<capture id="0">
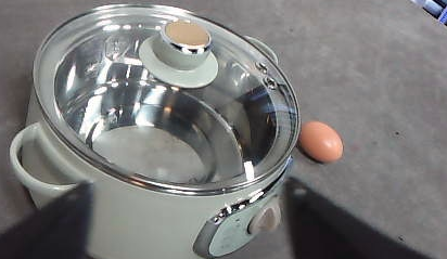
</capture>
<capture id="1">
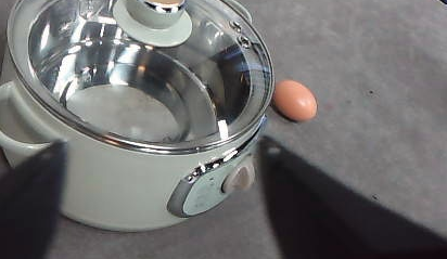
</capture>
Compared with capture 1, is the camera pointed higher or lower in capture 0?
higher
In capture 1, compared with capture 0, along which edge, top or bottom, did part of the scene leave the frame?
top
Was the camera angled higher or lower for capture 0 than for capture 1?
higher
